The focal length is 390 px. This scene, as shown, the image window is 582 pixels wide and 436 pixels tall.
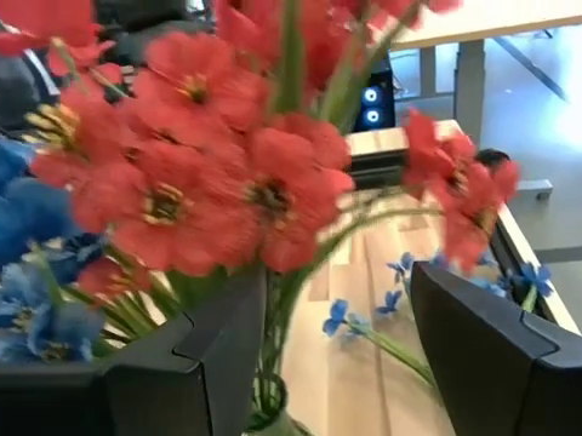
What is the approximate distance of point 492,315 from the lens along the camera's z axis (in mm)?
71

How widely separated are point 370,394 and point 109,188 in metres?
0.305

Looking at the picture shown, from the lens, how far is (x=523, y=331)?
0.064 m

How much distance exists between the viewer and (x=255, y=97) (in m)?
0.109

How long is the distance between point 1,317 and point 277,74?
13.0 centimetres

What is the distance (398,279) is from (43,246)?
1.174 feet

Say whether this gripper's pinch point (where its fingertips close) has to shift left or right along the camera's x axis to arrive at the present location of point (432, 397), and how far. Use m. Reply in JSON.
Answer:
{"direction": "right", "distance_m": 0.103}

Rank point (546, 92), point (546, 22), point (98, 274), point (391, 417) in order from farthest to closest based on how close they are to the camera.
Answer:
point (546, 92) → point (546, 22) → point (391, 417) → point (98, 274)

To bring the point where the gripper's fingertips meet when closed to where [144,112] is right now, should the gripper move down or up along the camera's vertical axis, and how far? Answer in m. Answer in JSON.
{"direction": "up", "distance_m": 0.047}

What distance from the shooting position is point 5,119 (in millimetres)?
2571

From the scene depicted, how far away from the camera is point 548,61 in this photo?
2.951 meters

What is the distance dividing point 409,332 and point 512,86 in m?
2.962

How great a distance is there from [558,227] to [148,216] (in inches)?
73.41

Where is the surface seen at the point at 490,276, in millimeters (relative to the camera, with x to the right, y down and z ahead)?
(201, 59, 385)

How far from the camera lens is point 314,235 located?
105mm

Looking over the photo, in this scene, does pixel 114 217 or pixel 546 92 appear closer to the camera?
pixel 114 217

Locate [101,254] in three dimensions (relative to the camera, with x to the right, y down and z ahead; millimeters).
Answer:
(-70, 14, 148)

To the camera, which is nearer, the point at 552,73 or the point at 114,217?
the point at 114,217

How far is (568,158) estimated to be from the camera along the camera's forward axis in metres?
1.924

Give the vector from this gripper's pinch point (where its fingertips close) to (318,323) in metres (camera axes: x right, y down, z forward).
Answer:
(0.013, 0.093, 0.302)

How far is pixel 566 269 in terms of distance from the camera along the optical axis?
4.584ft

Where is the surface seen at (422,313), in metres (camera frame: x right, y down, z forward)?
(0.033, 0.023, 0.096)

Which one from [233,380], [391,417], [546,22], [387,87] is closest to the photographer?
[233,380]

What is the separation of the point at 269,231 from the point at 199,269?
0.070 ft

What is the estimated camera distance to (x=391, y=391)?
0.336m

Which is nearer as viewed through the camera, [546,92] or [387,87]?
[387,87]

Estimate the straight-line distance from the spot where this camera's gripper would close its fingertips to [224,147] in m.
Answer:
0.050
